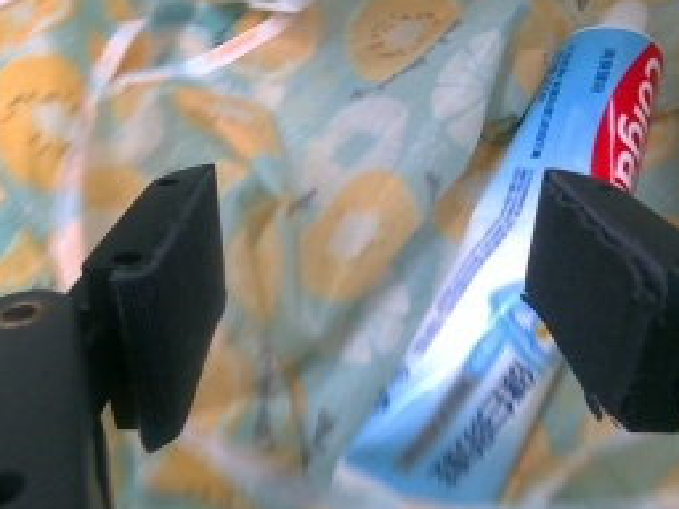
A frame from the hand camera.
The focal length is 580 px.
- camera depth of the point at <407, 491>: 0.170 meters
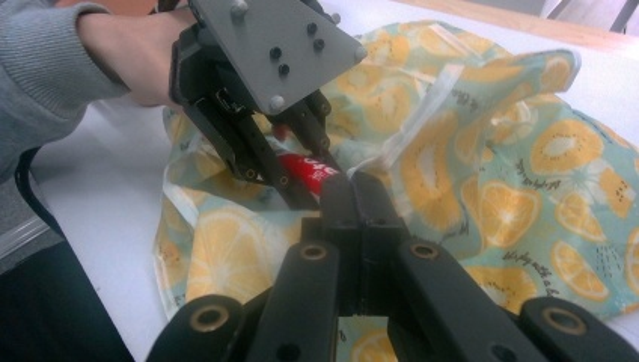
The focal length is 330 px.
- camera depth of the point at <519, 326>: 0.056 meters
